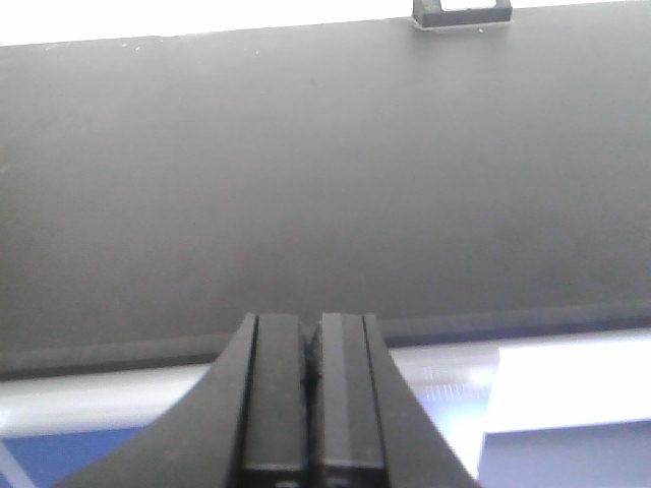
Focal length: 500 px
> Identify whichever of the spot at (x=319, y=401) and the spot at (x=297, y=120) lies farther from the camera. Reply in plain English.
The spot at (x=297, y=120) is further.
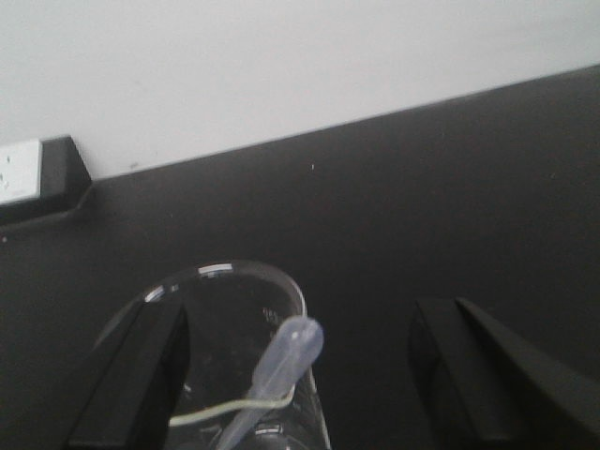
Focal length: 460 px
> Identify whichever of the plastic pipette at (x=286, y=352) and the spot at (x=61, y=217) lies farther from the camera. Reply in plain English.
The spot at (x=61, y=217) is further.
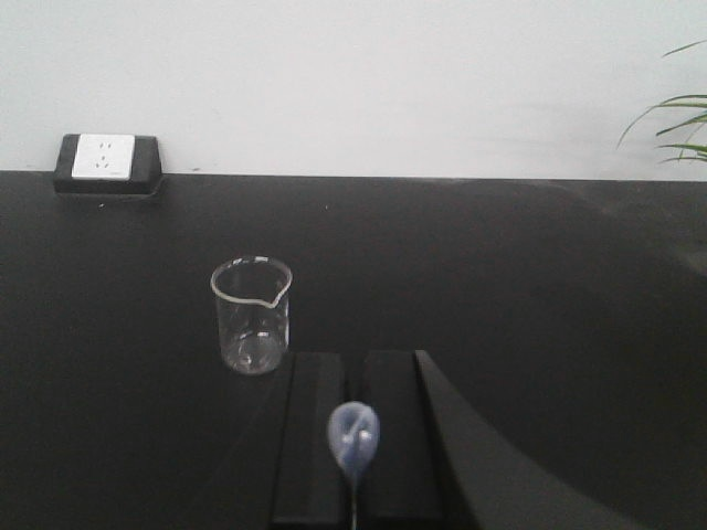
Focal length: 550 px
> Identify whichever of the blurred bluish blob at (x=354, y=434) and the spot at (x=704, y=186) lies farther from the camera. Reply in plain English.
The spot at (x=704, y=186) is further.
